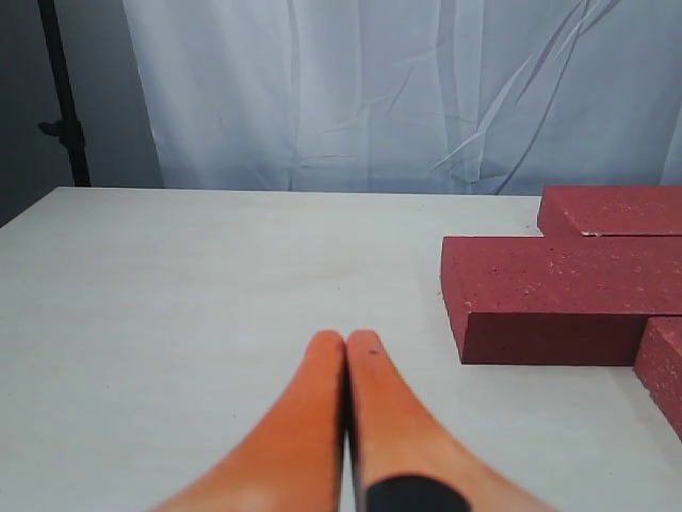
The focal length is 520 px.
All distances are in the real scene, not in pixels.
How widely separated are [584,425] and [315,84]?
19.79 inches

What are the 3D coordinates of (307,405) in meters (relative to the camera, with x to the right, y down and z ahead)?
(-0.005, 0.028, 0.084)

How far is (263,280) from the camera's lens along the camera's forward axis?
0.509 meters

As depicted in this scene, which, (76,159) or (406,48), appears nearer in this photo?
(406,48)

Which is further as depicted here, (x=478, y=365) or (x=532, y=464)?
(x=478, y=365)

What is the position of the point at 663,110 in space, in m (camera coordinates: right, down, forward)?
(0.409, -0.154, 0.670)

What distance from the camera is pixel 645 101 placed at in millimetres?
667

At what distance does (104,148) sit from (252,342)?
0.484 m

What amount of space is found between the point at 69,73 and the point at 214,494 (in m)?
0.787

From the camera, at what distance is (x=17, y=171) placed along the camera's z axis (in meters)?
0.784

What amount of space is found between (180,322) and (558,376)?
305mm

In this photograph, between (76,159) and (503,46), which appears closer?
(503,46)

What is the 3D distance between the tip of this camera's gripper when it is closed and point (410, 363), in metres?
0.298

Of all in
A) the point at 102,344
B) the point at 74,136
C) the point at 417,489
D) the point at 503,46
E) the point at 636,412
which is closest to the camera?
the point at 417,489

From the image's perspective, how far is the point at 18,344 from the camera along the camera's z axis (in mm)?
427

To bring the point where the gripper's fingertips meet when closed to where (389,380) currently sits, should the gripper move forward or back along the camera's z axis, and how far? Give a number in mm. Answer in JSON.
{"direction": "back", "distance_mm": 28}

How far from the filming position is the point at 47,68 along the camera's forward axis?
0.716 meters

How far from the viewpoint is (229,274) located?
1.705ft

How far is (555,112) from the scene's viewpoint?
26.83 inches

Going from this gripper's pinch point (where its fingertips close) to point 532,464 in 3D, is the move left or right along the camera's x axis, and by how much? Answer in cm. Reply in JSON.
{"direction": "right", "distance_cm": 11.6}

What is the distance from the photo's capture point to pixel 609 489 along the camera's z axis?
0.310m

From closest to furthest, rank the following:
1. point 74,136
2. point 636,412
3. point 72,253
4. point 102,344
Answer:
point 636,412
point 102,344
point 72,253
point 74,136

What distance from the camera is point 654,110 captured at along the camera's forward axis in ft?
2.201

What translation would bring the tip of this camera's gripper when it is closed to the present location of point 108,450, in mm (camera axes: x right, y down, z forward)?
(-148, 106, 215)

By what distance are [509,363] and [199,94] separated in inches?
20.77

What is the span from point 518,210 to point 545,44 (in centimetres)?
20.5

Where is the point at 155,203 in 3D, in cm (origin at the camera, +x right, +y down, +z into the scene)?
(-23.6, -3.7, 67.2)
